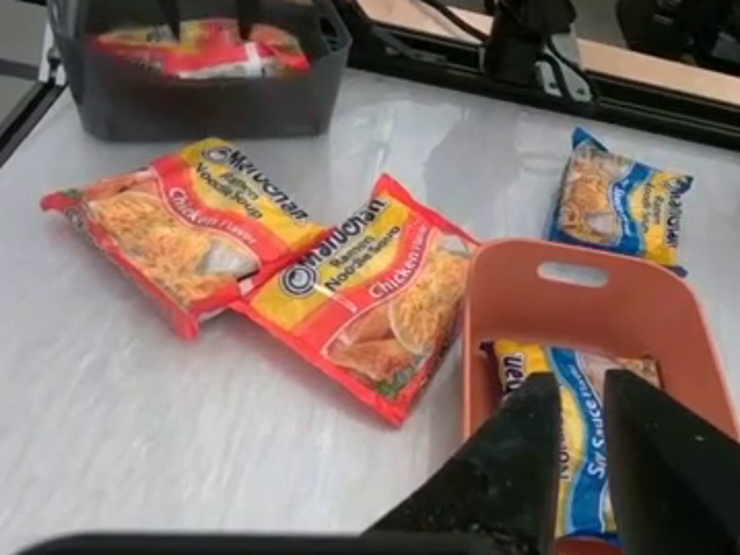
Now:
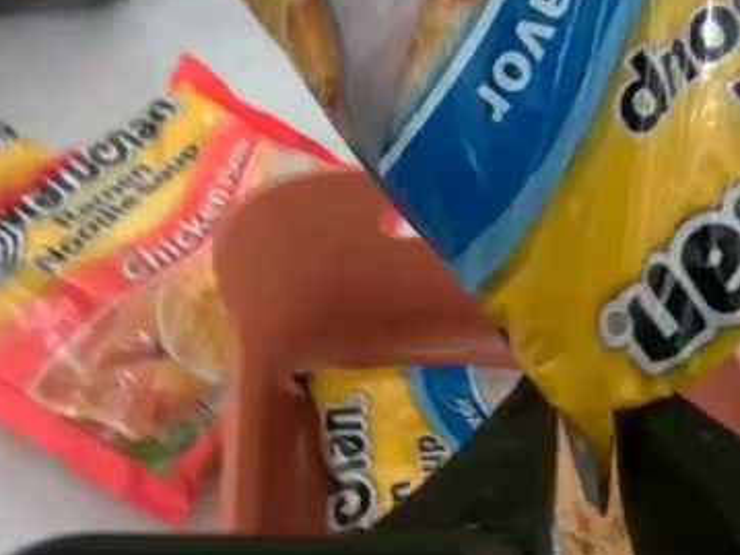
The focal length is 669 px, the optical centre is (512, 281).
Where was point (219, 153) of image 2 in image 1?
[411, 232]
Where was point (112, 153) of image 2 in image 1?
[353, 229]
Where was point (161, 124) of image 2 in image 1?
[377, 214]
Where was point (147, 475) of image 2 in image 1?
[382, 400]
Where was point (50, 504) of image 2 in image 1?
[331, 411]
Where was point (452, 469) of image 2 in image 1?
on the gripper
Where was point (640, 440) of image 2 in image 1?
on the gripper
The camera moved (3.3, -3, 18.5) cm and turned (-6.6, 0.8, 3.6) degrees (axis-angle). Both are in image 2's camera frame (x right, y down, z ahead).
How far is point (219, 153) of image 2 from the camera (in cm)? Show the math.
Same point in image 1: (411, 232)
Lens distortion: small
Corrected for the turn = (411, 232) rotated by (6.6, -0.8, -3.6) degrees = (394, 160)
Shift in x = 394 - 219 = 175 px
Pixels from centre = 394 - 512 = -118 px
Depth = (focal length * move right - pixels from centre * move ahead) / shift = (669 * 3.3 - (-118) * 18.5) / 175 = (2207.7 - (-2183)) / 175 = 4390.7 / 175 = 25.1 cm
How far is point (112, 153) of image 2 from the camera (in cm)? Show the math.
Same point in image 1: (353, 229)
Lens distortion: small
Corrected for the turn = (353, 229) rotated by (6.6, -0.8, -3.6) degrees = (335, 161)
Shift in x = 335 - 112 = 223 px
Pixels from centre = 335 - 512 = -177 px
Depth = (focal length * move right - pixels from centre * move ahead) / shift = (669 * 3.3 - (-177) * 18.5) / 223 = (2207.7 - (-3274.5)) / 223 = 5482.2 / 223 = 24.6 cm
